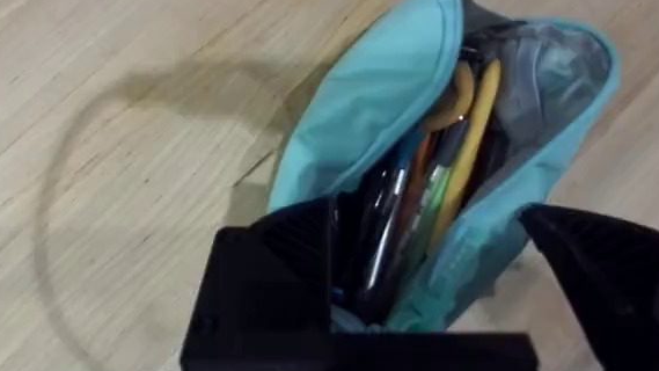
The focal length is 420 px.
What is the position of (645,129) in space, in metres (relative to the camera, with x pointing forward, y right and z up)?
(0.279, 0.212, 0.038)

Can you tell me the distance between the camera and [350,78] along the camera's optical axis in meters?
0.194

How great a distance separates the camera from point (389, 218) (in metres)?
0.218

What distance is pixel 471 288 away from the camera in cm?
19.8

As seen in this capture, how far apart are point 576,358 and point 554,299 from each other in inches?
1.76

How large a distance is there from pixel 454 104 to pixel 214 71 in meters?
0.129

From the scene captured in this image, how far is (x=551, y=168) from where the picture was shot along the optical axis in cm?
20.0

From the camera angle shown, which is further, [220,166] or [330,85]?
[220,166]

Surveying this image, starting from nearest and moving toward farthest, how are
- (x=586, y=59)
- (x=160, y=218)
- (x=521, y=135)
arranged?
(x=586, y=59) → (x=521, y=135) → (x=160, y=218)

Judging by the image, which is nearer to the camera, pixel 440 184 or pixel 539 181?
pixel 539 181

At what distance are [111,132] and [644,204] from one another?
33.5 cm

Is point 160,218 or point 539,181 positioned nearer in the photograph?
point 539,181

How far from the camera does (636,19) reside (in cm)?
27.4

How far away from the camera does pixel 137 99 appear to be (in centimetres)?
22.6

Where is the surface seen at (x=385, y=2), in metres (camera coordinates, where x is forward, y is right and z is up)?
(0.246, 0.033, 0.106)

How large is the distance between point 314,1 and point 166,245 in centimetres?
15.9

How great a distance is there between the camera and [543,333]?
0.273 m

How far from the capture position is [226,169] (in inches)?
9.27

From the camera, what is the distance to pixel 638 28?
0.275 m

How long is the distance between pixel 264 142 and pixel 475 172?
116 millimetres

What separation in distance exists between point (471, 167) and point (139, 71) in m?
0.182

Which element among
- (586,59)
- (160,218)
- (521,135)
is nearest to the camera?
(586,59)

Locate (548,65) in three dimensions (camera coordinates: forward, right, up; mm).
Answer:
(199, 104, 57)
